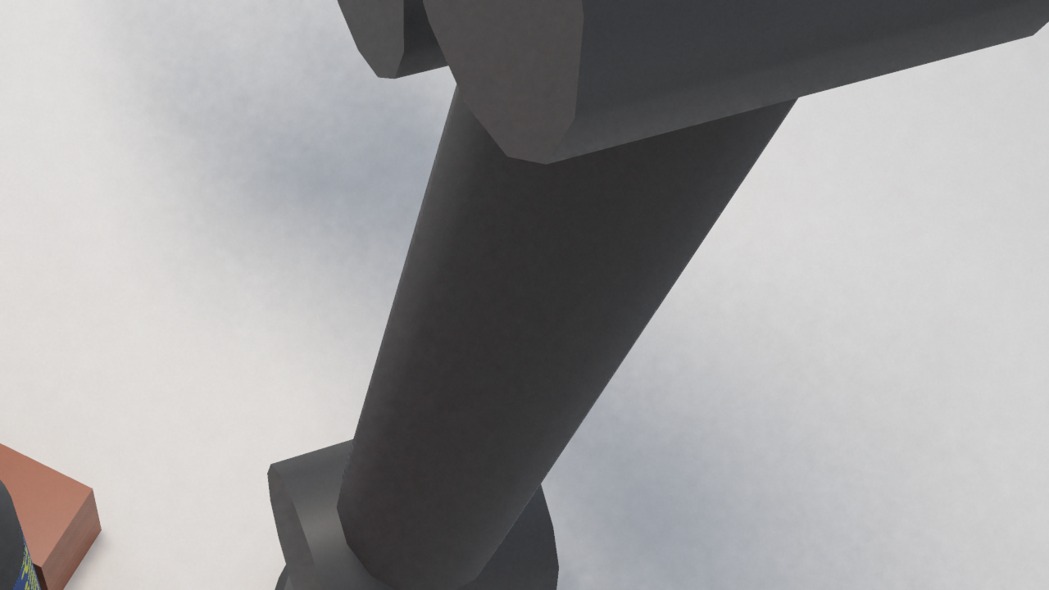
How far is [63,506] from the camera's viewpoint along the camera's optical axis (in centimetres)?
71.0

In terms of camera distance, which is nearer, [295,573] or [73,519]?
[295,573]

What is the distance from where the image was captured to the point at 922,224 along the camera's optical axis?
89.1cm

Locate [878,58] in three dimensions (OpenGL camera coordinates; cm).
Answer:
(5.3, 3.5, -25.8)

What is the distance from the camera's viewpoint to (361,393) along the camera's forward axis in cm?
80.2

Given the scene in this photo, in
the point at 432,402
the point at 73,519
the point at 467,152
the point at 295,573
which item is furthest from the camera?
the point at 73,519

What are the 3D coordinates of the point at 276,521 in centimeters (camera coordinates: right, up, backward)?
(-9.3, -8.5, -65.3)

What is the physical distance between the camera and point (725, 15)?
233 millimetres

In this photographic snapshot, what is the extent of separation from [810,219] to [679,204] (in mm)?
583

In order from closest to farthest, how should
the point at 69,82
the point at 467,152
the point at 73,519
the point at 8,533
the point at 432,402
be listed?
the point at 467,152 < the point at 432,402 < the point at 8,533 < the point at 73,519 < the point at 69,82

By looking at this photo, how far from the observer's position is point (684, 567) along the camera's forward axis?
0.78 meters

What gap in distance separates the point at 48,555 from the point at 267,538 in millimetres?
101

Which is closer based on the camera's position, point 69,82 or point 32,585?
point 32,585

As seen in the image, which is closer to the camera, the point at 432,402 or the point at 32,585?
the point at 432,402

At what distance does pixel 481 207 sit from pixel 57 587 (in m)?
0.46

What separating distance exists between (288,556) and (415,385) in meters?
0.23

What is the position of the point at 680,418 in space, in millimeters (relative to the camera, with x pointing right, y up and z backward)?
(73, -58, -817)

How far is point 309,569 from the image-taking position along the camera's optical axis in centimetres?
60.4

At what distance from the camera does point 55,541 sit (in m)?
0.70

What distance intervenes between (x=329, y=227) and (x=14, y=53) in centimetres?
18.5

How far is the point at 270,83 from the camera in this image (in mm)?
882

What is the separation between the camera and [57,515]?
0.71 metres

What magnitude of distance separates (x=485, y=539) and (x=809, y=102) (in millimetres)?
450
